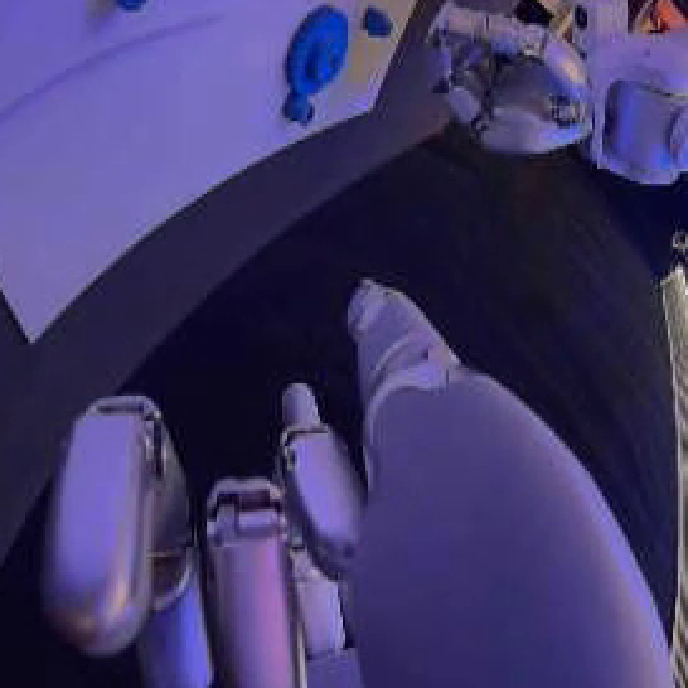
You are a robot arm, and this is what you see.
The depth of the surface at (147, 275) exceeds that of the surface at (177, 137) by 5 centimetres.
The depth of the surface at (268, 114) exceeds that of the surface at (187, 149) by 5 centimetres.
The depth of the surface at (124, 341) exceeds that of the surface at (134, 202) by 6 centimetres.
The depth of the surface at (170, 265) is 27 centimetres.
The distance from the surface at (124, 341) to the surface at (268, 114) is 18 centimetres.
